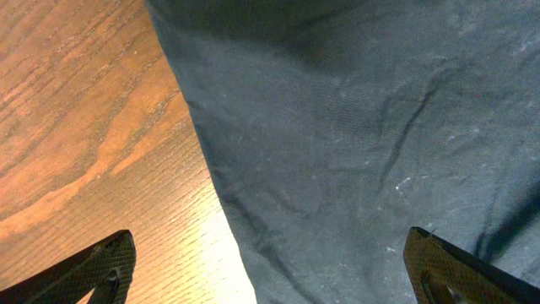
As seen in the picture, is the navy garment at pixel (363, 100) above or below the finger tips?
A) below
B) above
B)

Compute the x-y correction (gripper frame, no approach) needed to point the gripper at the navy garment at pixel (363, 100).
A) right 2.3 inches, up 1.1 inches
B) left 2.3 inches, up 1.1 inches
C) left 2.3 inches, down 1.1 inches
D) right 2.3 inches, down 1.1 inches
A)

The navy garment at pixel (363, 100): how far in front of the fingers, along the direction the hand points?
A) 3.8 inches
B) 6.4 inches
A)

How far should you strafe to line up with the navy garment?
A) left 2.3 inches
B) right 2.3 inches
B)

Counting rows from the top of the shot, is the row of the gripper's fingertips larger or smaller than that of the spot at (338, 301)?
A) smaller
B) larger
A)

